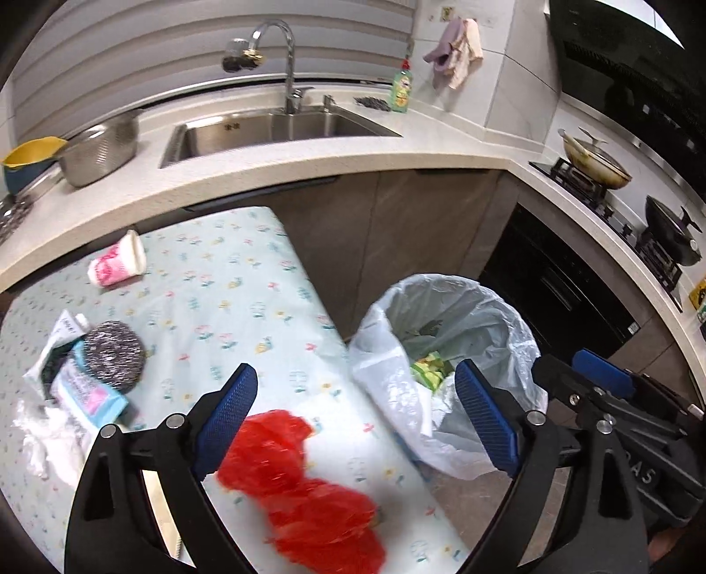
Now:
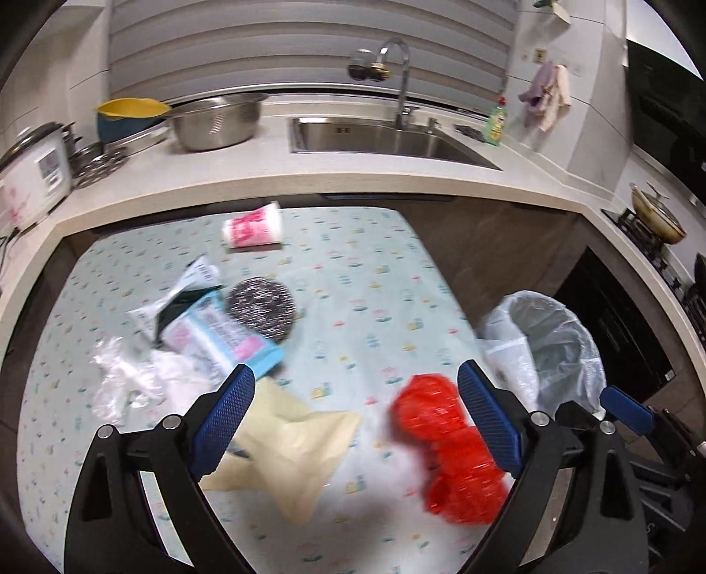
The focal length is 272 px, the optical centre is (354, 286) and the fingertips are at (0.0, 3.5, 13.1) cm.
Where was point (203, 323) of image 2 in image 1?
[65, 379]
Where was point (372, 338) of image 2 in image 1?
[216, 369]
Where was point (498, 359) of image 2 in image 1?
[365, 378]
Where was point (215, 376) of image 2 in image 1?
[77, 430]
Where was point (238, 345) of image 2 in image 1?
[87, 398]
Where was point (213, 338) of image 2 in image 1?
[71, 394]
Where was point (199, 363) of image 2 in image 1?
[68, 418]
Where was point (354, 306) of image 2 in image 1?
[200, 333]
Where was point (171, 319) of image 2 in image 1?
[54, 375]
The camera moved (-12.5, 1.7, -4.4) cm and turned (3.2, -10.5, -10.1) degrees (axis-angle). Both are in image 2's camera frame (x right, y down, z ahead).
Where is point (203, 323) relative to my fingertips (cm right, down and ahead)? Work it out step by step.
Match in image 1: (65, 379)
Lens distortion: too large to triangulate
Depth by eye ≈ 22.3 cm
Right of the camera ≈ -14.0 cm
Down from the camera ≈ 3.4 cm
Offset = (right, down, depth) - fingertips = (-14.0, 3.4, 22.3) - (0.0, 3.5, 13.1) = (-14.0, -0.1, 9.2) cm
Between the fingers? no
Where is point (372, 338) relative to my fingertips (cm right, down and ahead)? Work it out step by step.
Match in image 1: (216, 369)
Lens distortion: too large to triangulate
Depth by eye ≈ 29.5 cm
Right of the camera = (x - centre x) × depth / focal length = (372 - 354) × 29.5 / 272 = 2.0 cm
Down from the camera = (y - centre y) × depth / focal length = (338 - 286) × 29.5 / 272 = 5.6 cm
Offset = (right, down, depth) - fingertips = (2.0, 5.6, 29.5) - (0.0, 3.5, 13.1) = (2.0, 2.1, 16.4) cm
Between the fingers? no
